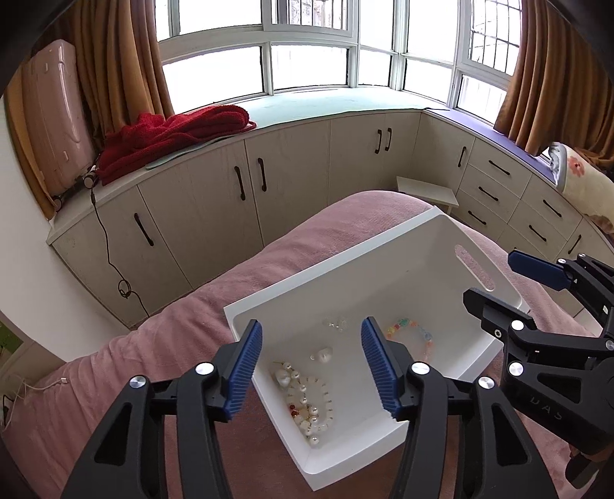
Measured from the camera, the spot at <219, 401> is 2.6 inches away.
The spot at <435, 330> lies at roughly 10.9 inches from the camera.
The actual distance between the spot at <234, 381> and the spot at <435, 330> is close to 11.2 inches.
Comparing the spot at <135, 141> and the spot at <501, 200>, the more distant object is the spot at <501, 200>.
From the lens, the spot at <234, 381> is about 3.0 inches away.
